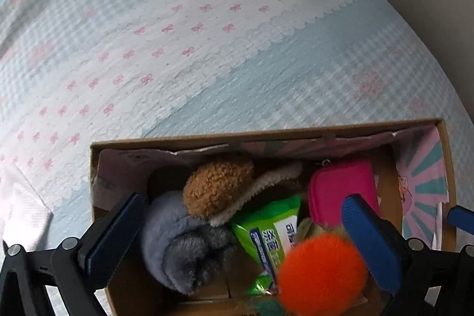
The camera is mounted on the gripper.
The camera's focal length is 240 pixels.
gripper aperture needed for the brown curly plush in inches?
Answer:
Around 1.4 inches, I'd say.
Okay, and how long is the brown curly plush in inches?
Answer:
Looks like 2.6 inches.
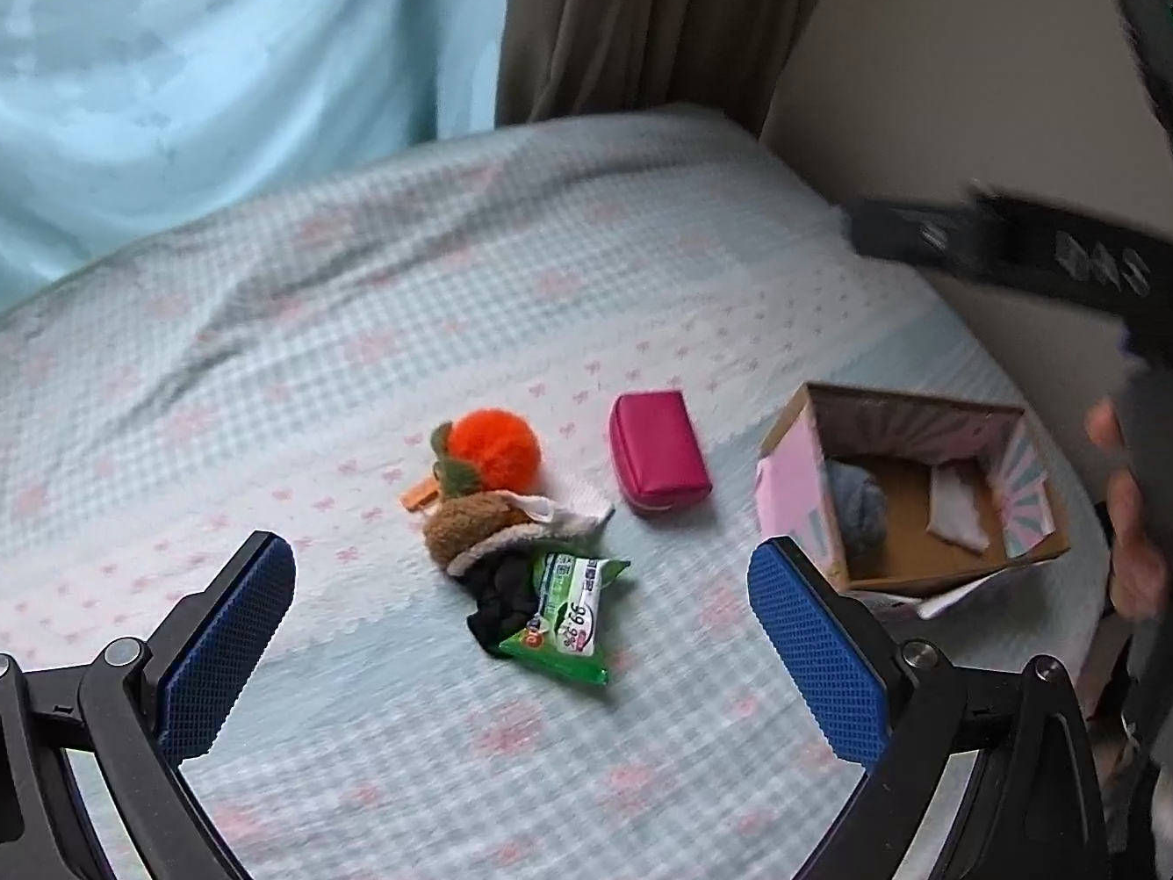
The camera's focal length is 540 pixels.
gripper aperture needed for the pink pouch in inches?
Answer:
Around 2.8 inches, I'd say.
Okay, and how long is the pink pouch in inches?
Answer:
Looks like 4.1 inches.
